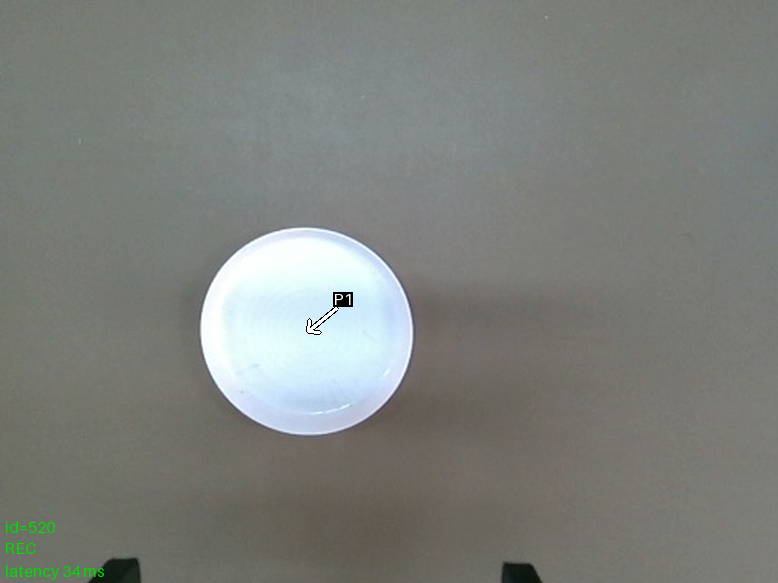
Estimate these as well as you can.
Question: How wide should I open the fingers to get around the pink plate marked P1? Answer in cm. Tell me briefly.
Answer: Roughly 18.8 cm.

